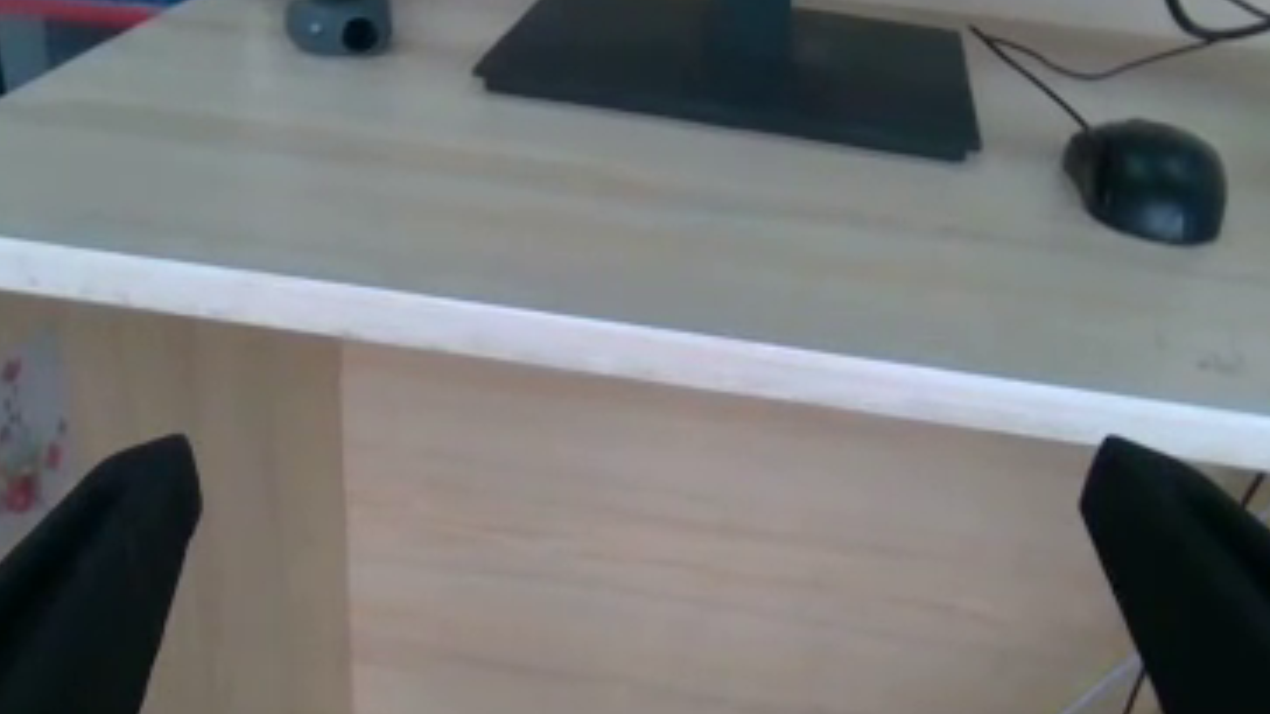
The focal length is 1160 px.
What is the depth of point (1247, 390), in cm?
35.4
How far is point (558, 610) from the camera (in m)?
1.042
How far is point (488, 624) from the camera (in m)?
1.062
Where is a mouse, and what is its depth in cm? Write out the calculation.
Position in the image: (1145, 169)
Endpoints: (1066, 164), (1227, 196)
Apparent size = sqrt((1227 - 1066)^2 + (196 - 164)^2) = 164 px
Real size: about 6.4 cm
Depth = focal length * real size / apparent size = 1160 * 6.4 / 164 = 45.3 cm
